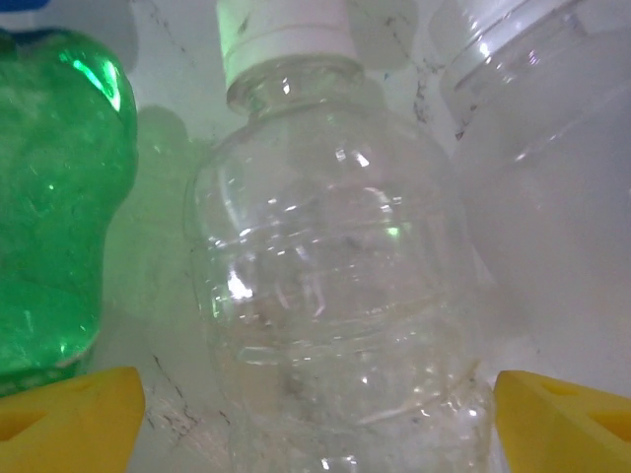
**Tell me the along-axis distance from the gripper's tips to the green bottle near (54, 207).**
1.2 cm

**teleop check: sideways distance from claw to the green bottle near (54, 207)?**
6.0 cm to the left

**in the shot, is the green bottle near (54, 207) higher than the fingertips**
yes

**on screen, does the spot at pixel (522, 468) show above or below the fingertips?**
below

